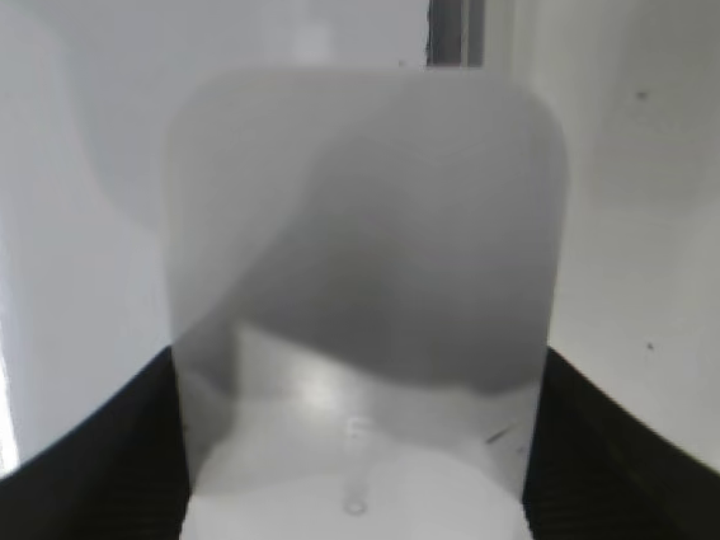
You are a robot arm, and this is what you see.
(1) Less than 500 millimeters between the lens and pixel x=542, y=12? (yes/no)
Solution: Yes.
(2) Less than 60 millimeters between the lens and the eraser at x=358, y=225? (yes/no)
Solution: No.
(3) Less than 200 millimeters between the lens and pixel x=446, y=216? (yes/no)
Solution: Yes.
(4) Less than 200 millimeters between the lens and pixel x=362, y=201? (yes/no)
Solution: Yes.
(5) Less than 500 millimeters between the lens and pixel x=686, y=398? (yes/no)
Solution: Yes.
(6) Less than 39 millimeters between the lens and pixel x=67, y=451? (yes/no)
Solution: No.
